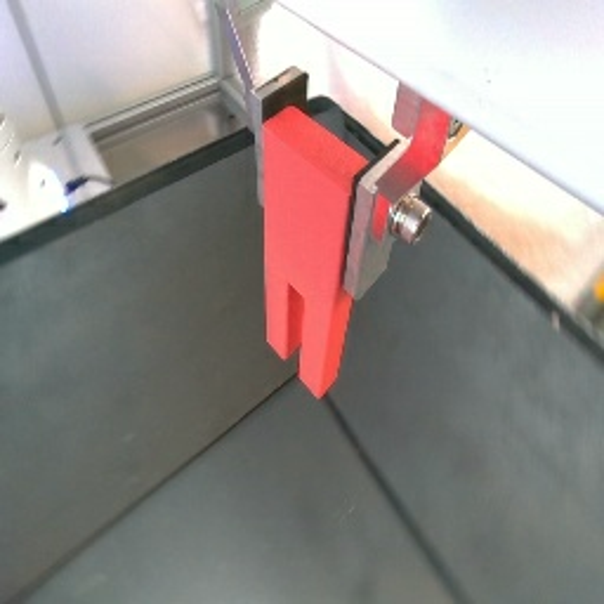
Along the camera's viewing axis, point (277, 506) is 15 in out.
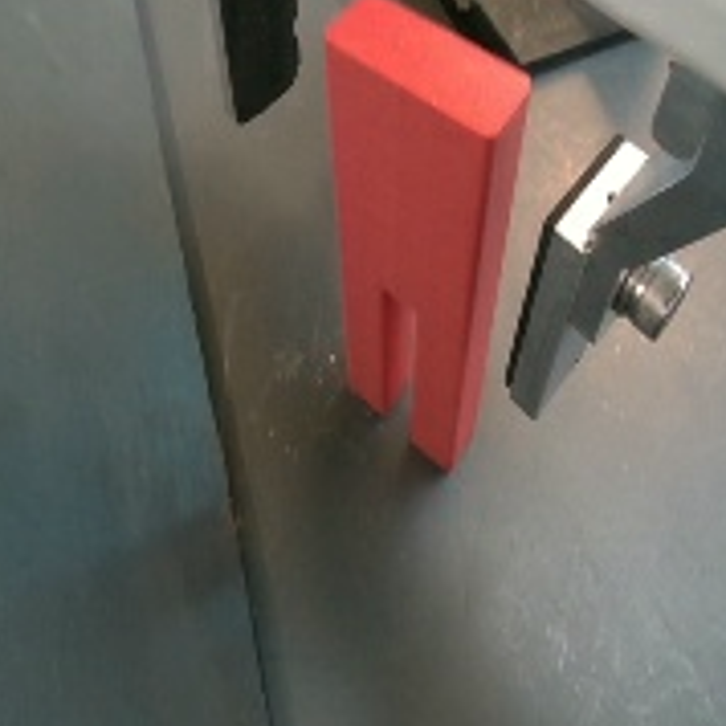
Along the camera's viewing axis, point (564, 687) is 7 in out.
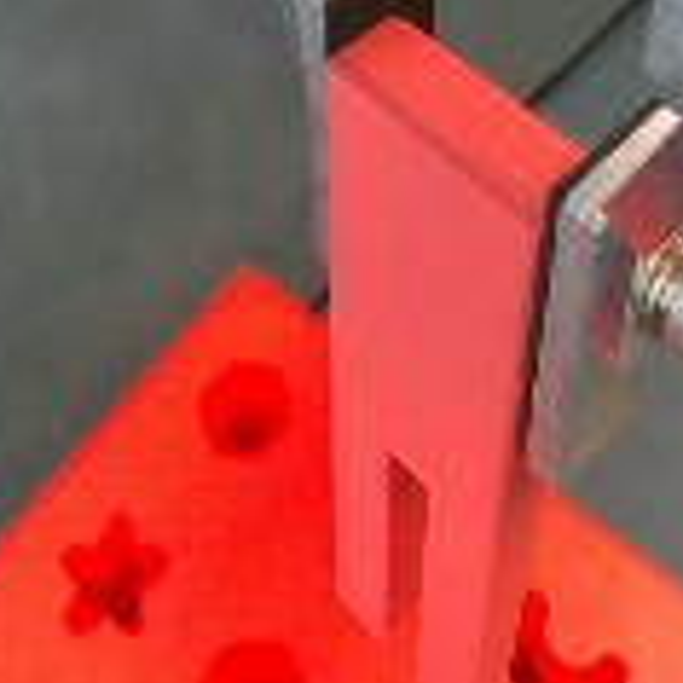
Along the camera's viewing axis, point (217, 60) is 17 in out.
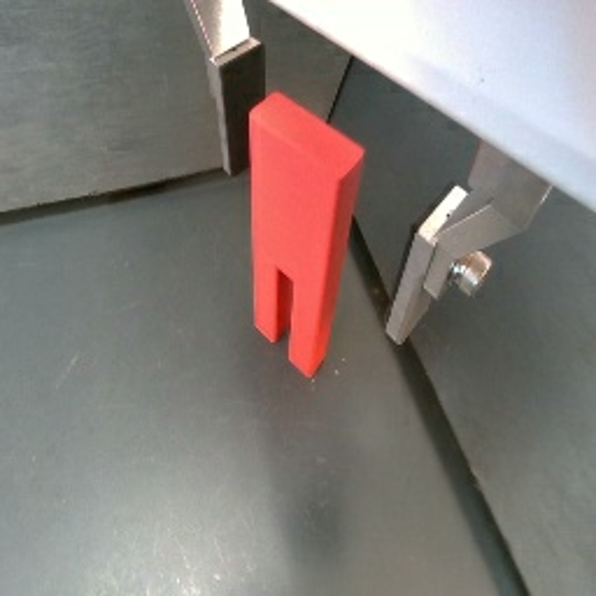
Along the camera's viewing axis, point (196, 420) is 7 in out.
